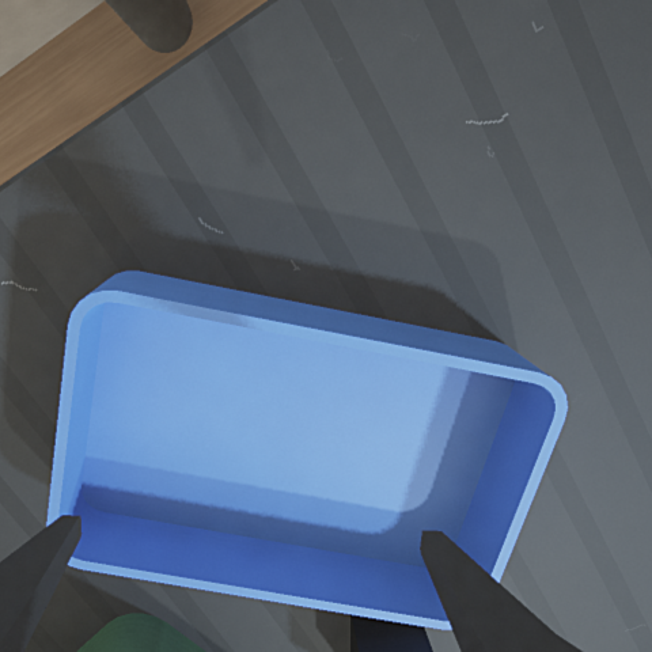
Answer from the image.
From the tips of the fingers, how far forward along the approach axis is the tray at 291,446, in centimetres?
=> around 6.6 centimetres
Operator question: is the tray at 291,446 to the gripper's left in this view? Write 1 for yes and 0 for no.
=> 0
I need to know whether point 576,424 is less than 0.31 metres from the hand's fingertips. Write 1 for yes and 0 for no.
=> 1
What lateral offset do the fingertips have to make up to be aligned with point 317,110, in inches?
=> 0.7 inches right
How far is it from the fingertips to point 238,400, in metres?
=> around 0.065 metres
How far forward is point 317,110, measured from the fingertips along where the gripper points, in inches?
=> around 2.5 inches
